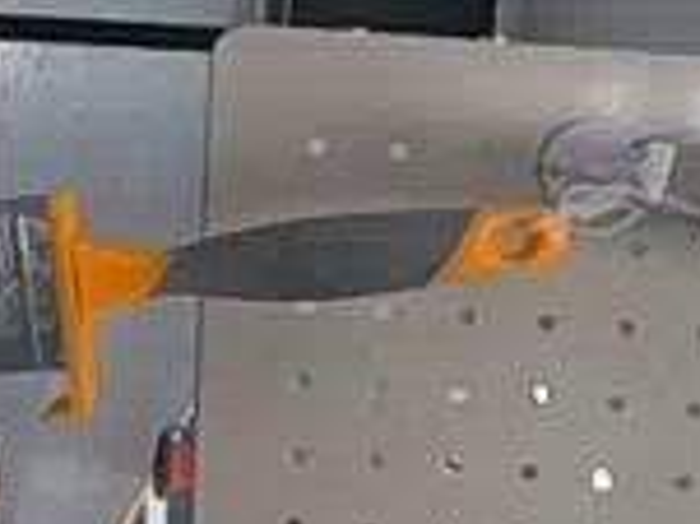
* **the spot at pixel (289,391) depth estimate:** 37.3 centimeters
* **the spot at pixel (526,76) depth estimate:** 34.9 centimeters
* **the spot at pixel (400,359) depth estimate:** 37.0 centimeters
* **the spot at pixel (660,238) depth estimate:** 35.9 centimeters
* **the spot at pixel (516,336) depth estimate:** 36.7 centimeters
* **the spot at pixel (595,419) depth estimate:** 37.3 centimeters
